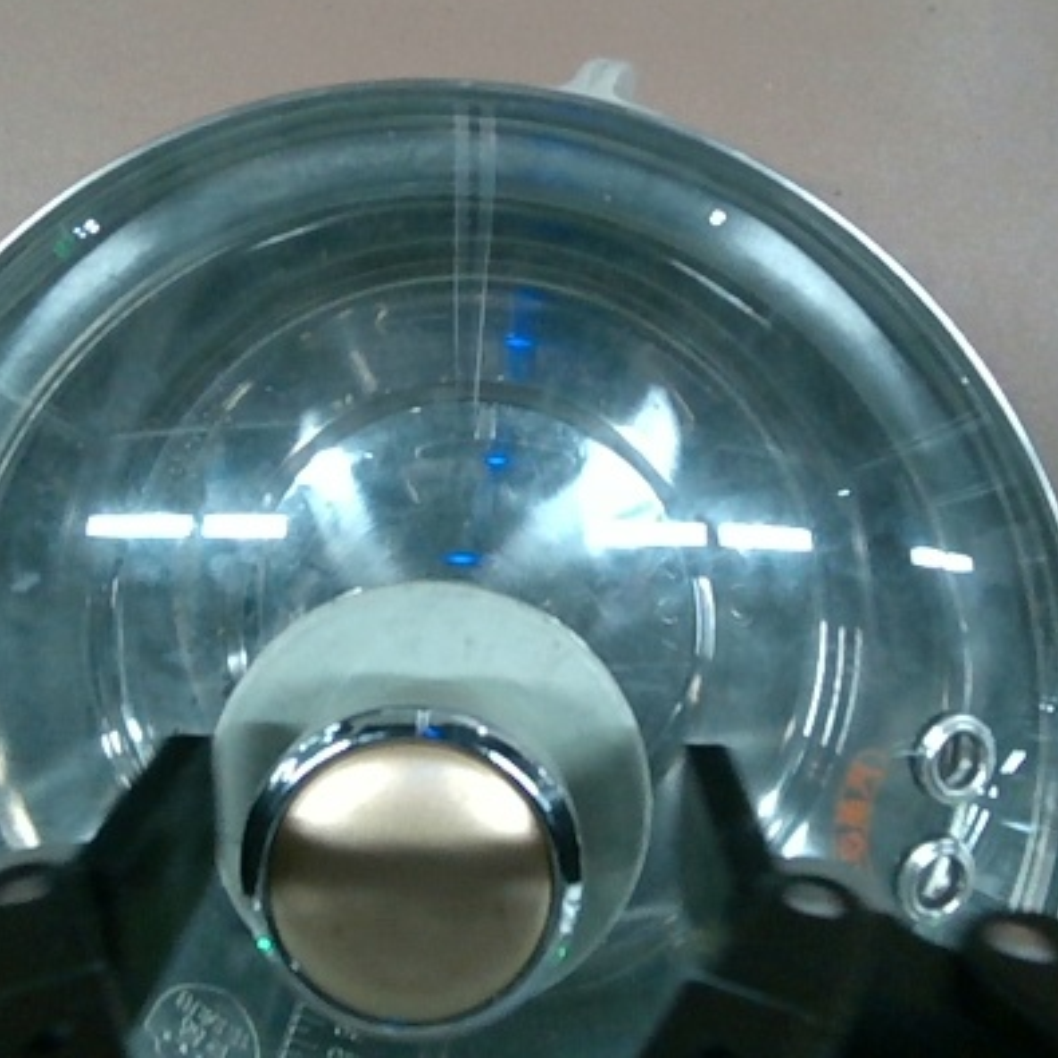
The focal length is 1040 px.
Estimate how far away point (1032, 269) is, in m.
0.32
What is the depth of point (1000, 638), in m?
0.19
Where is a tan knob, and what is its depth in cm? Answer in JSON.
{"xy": [411, 877], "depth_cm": 13.0}
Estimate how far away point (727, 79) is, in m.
0.32
